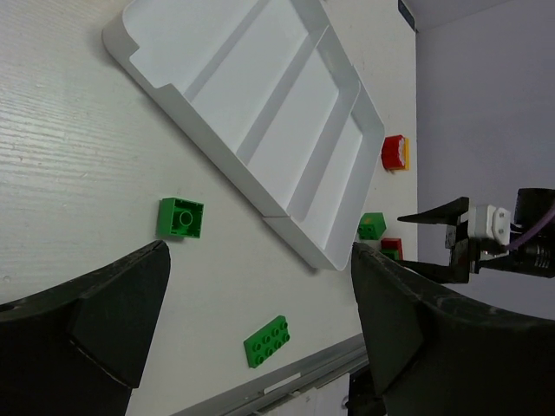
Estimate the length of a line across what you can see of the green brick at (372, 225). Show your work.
Physical size ≈ 4.4 cm
Endpoints: (372, 213), (372, 239)
Apparent size = 239 − 213 = 26 px
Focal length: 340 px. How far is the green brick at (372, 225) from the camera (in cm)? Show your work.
Depth = focal length × physical size / apparent size = 340 × 4.4 / 26 = 57.5 cm
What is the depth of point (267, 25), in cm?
40.6
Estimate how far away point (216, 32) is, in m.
0.35
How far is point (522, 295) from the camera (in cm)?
70.8
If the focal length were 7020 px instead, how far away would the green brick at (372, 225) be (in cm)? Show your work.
Depth = focal length × physical size / apparent size = 7020 × 4.4 / 26 = 1188.0 cm
